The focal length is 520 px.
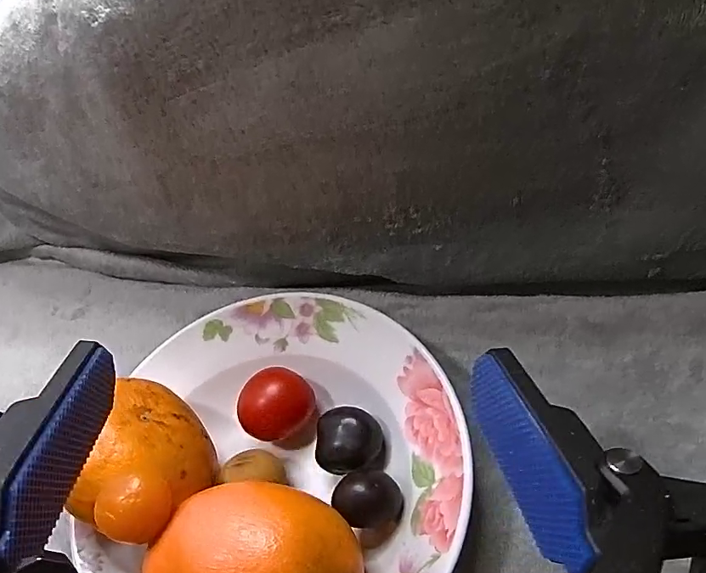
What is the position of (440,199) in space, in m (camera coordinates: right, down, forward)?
(0.034, -0.033, 0.197)

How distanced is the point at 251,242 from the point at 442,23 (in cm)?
14.9

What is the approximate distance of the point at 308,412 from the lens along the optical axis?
0.701ft

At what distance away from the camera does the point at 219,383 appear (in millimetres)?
242

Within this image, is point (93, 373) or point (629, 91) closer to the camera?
point (93, 373)

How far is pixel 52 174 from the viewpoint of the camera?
0.860ft

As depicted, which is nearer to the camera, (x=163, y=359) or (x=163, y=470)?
(x=163, y=470)

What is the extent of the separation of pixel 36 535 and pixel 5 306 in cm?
40.4

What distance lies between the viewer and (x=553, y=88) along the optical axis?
5.70 inches

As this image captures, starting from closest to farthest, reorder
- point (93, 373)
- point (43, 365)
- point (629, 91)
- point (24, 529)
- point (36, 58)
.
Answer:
point (24, 529), point (93, 373), point (629, 91), point (36, 58), point (43, 365)

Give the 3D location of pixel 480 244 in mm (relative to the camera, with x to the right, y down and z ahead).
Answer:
(53, -16, 214)

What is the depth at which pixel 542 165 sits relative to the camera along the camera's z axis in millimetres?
170

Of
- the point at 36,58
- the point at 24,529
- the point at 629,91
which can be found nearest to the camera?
the point at 24,529

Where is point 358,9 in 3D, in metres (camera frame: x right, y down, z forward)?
(0.003, -0.082, 0.141)

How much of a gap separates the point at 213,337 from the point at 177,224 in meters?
0.06

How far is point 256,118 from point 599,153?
123 mm

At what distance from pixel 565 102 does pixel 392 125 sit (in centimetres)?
6.0

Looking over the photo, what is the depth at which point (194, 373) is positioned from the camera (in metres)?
0.24

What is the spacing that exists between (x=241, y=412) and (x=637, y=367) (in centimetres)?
16.2

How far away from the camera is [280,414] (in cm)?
20.7

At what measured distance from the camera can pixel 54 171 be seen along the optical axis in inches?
10.11

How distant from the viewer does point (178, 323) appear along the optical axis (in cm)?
29.7

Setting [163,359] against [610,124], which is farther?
[163,359]
